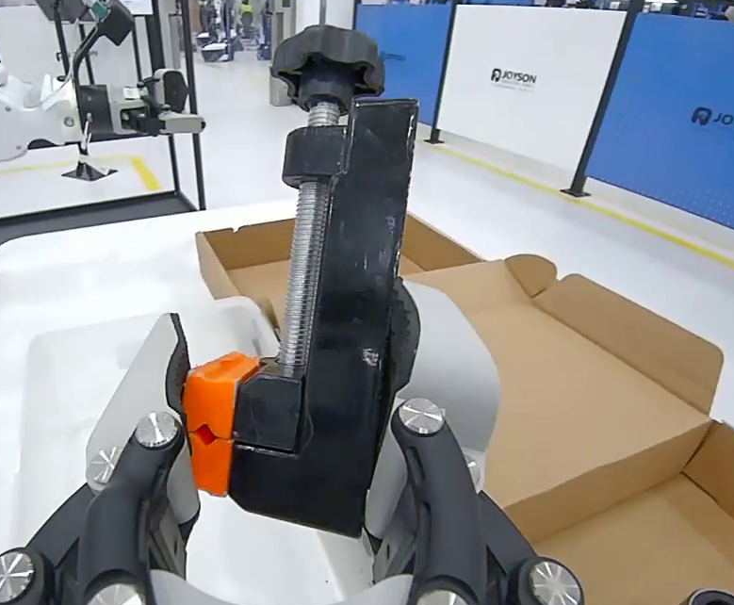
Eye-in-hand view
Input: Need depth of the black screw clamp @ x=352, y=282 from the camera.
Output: The estimated depth of the black screw clamp @ x=352, y=282 from the camera is 10.8 cm.
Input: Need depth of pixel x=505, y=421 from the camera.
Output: The estimated depth of pixel x=505, y=421 from the camera is 37.7 cm.
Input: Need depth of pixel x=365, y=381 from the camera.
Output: The estimated depth of pixel x=365, y=381 from the camera is 10.4 cm.
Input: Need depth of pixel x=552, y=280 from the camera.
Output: The estimated depth of pixel x=552, y=280 from the camera is 54.7 cm.
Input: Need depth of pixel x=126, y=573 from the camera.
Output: The estimated depth of pixel x=126, y=573 from the camera is 5.9 cm.
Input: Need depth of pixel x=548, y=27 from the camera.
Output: The estimated depth of pixel x=548, y=27 from the camera is 305.5 cm.
